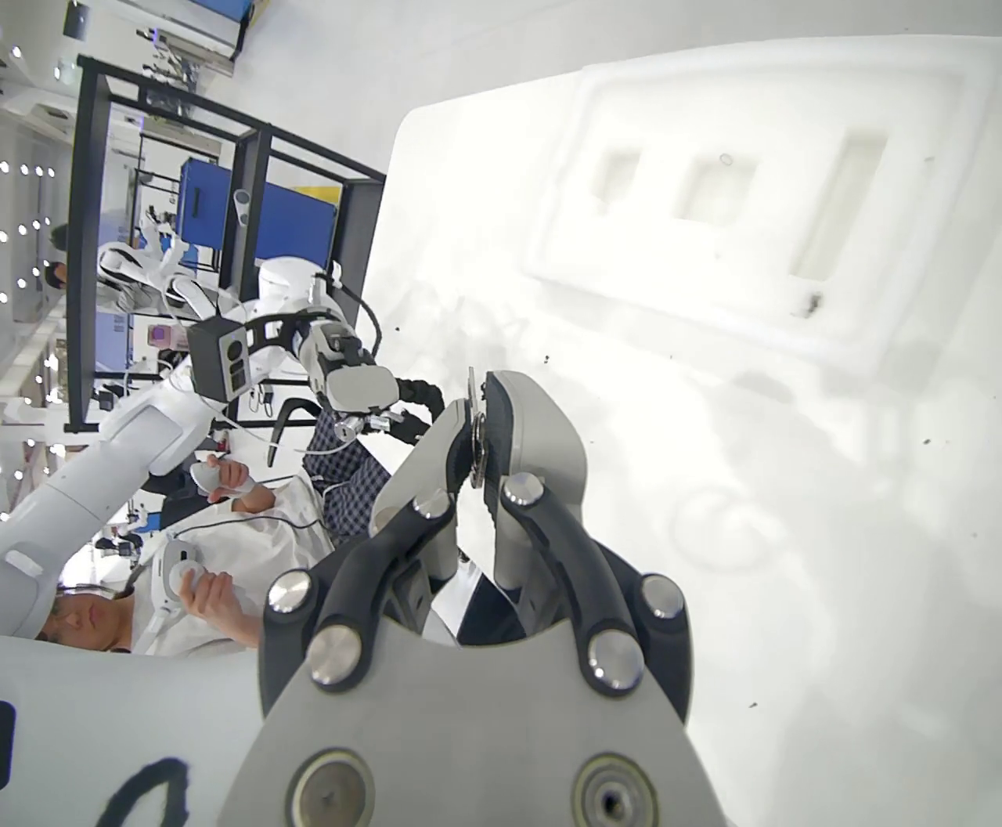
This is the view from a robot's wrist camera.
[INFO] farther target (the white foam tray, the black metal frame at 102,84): the black metal frame
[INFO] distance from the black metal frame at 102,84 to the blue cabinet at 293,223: 1.21m
